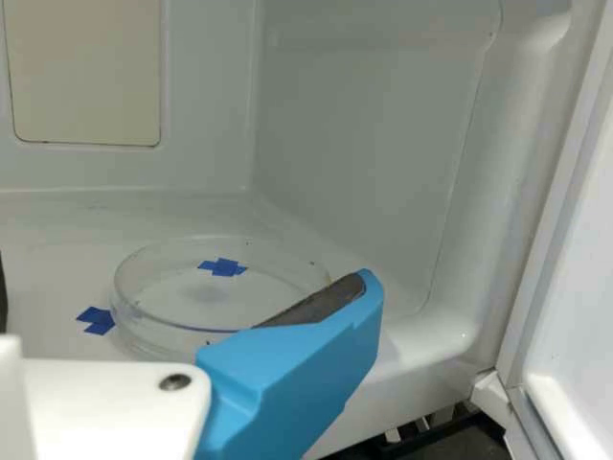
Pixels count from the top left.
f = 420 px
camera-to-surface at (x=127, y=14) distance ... 340 millimeters
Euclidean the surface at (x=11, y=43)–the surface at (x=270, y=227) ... 238 millimeters
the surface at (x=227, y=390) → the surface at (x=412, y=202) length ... 178 millimeters
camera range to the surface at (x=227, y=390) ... 70 millimeters
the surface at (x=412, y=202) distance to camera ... 228 millimeters
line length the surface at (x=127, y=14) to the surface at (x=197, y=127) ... 101 millimeters
